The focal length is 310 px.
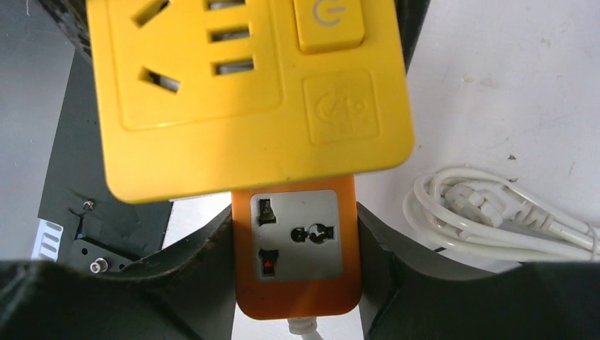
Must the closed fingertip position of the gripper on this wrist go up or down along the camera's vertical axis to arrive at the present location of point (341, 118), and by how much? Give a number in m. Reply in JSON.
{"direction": "up", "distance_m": 0.030}

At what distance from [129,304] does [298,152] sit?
1.72 inches

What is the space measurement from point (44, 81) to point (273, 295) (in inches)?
11.94

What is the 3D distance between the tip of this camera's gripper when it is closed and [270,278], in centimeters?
4.2

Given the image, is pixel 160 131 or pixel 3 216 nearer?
pixel 160 131

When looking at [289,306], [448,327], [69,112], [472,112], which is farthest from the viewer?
[69,112]

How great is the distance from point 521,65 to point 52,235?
408 mm

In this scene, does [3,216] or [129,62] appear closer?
[129,62]

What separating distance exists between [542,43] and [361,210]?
0.182 metres

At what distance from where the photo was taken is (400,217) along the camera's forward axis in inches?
8.71

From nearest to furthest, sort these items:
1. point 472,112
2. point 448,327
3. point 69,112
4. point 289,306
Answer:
point 448,327
point 289,306
point 472,112
point 69,112

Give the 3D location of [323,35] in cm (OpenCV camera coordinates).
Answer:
(0.5, -3.1, 6.8)

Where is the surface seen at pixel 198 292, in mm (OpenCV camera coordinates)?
(-27, 32, 81)

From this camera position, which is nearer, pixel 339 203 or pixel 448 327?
pixel 448 327

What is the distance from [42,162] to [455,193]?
0.354m

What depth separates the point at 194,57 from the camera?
0.070m

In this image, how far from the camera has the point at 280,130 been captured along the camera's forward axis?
0.071m

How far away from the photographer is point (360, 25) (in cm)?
6.8

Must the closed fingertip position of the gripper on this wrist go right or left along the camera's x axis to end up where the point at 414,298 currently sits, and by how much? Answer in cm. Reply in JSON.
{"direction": "right", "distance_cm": 2.6}

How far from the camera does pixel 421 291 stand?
6.2cm

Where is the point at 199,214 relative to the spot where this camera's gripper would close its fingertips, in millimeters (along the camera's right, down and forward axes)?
(-82, 16, 103)

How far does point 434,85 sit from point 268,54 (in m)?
0.179

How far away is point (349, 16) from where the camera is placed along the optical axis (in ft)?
0.223

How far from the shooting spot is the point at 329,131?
0.071 m

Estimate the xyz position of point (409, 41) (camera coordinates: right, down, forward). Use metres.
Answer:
(0.032, -0.038, 0.089)

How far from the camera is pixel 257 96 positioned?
0.070 m

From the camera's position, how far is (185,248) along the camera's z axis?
0.291 feet
